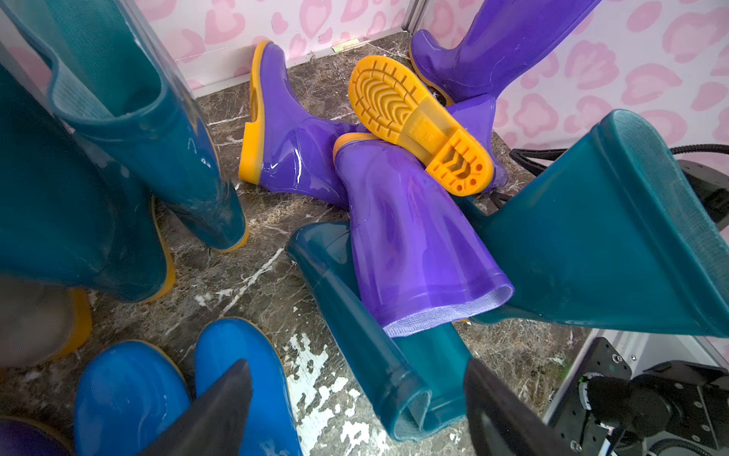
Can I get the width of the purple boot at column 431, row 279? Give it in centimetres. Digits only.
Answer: 13.7
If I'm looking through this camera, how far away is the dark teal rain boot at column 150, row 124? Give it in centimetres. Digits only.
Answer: 11.9
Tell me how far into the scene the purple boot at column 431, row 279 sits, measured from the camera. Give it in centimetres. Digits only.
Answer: 25.4
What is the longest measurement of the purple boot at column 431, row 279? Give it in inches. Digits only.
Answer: 10.2
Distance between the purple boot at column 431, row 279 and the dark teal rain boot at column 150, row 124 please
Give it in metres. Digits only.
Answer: 0.237
